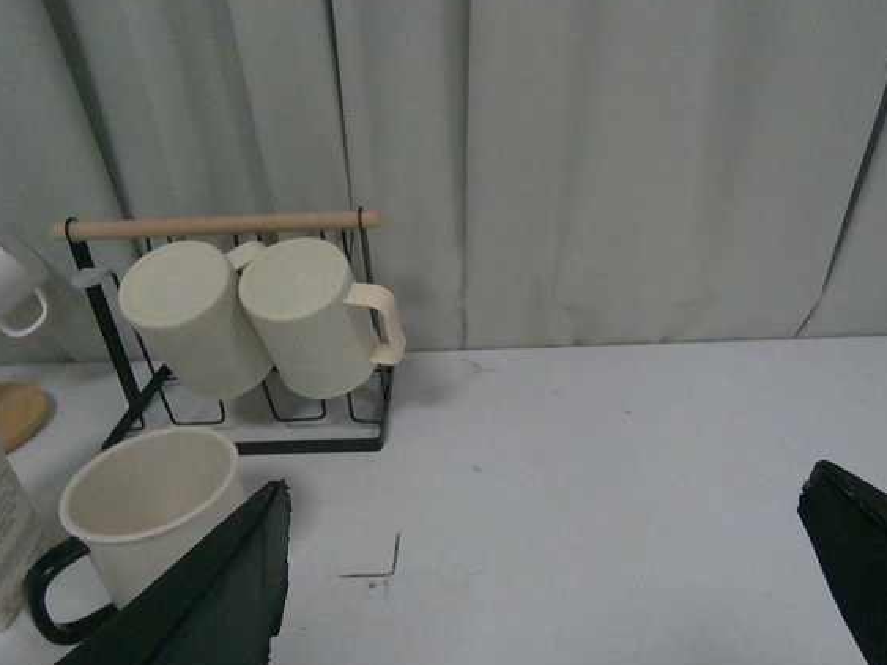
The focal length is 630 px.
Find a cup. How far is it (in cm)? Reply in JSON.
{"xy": [180, 303], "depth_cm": 41.2}
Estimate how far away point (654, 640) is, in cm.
35.9
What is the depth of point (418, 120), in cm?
48.8
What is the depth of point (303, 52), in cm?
45.4
